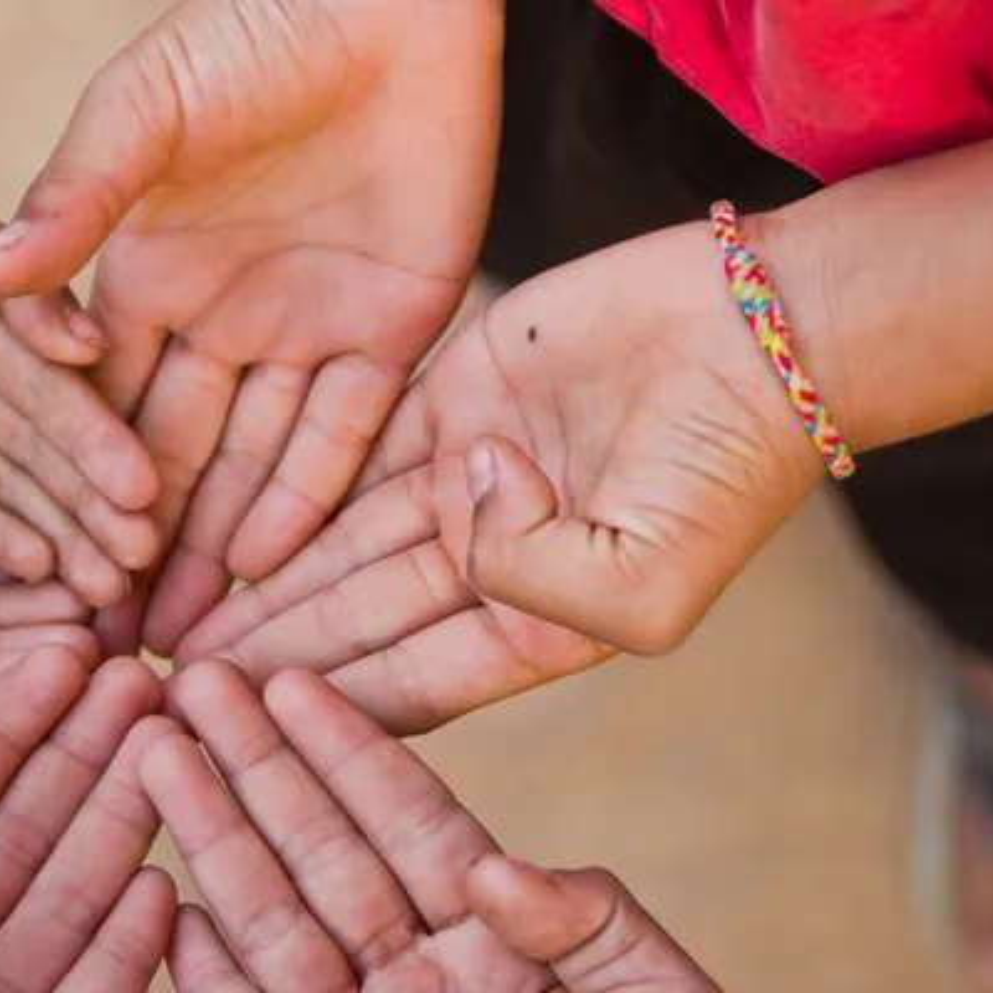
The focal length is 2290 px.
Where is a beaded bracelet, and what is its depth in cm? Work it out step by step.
Pixel: (775, 336)
Opposite edges: (713, 204), (845, 477)
Apparent size = √((845 - 713)² + (477 - 204)²) = 303 px
Real size ≈ 5.8 cm
Distance from the camera = focal length × real size / apparent size = 2290 × 5.8 / 303 = 43.8 cm
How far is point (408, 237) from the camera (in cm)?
50.3
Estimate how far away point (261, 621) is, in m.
0.499
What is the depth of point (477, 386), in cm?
48.5
